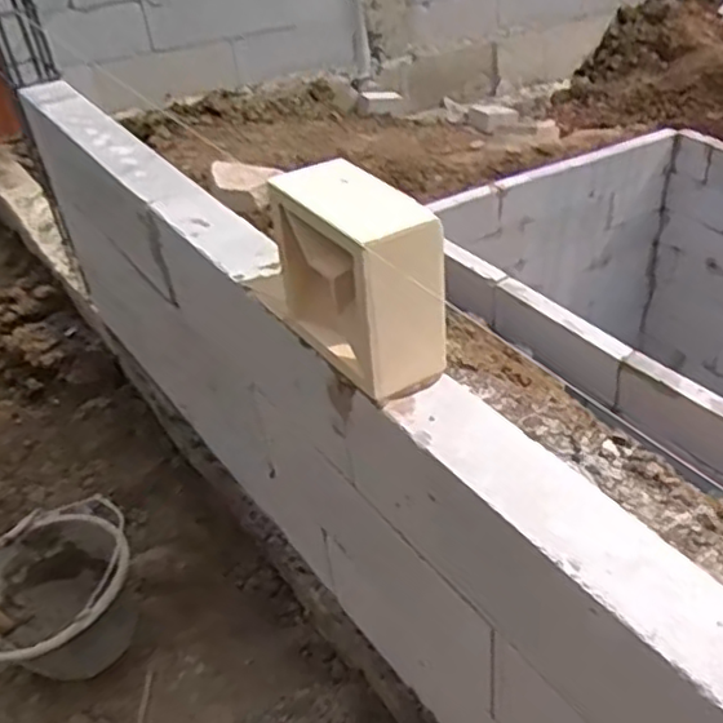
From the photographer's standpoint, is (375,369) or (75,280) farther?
(75,280)

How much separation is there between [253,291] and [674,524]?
2.999 ft

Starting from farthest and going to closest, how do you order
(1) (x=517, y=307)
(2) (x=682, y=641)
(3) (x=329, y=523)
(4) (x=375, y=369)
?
(1) (x=517, y=307) → (3) (x=329, y=523) → (4) (x=375, y=369) → (2) (x=682, y=641)

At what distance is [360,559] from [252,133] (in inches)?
78.22

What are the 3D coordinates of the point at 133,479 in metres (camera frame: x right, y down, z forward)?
(-0.485, 0.265, 1.802)

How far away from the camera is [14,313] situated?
211.7 centimetres

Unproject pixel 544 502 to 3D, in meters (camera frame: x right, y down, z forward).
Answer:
(0.179, 0.139, 0.742)

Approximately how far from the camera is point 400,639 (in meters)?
1.191

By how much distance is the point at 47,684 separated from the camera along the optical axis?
1443mm

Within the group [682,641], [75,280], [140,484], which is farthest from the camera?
[75,280]

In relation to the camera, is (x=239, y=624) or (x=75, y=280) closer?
(x=239, y=624)

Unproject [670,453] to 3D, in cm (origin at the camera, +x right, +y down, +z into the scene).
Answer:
(85.4, 25.6, 205.8)

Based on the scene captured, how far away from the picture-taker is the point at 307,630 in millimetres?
1449

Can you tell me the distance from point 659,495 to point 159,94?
2.002 meters

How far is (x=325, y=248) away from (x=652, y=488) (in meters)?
0.983

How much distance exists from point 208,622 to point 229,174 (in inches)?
53.24

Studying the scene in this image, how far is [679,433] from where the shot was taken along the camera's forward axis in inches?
80.50

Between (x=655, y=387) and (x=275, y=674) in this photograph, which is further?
(x=655, y=387)

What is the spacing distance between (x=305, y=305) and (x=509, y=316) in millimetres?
1512

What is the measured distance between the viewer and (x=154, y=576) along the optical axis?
1582 mm

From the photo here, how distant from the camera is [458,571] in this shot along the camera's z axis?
0.862 meters

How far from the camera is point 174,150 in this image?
8.756 feet

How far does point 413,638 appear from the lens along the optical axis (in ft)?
3.814
